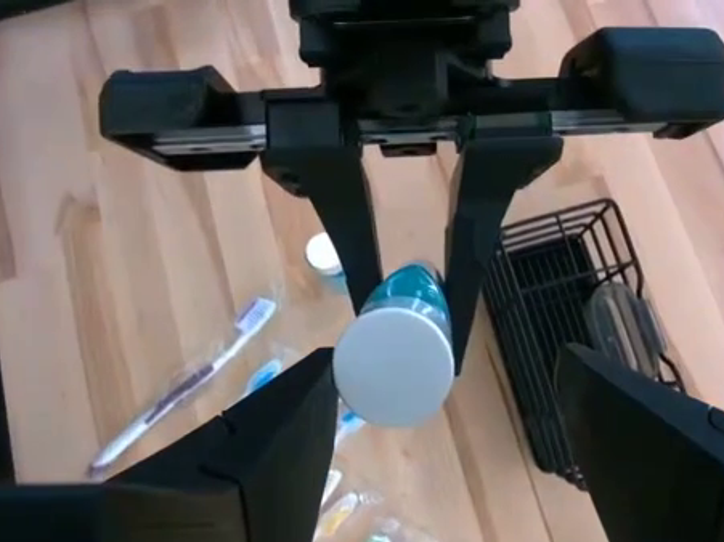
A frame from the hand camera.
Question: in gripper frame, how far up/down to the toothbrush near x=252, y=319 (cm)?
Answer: 10.7 cm down

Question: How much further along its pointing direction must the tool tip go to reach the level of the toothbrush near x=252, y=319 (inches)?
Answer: 10.3 in

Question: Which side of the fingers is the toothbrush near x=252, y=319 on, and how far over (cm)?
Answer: 12.7 cm left

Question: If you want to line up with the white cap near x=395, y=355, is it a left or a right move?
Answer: Left

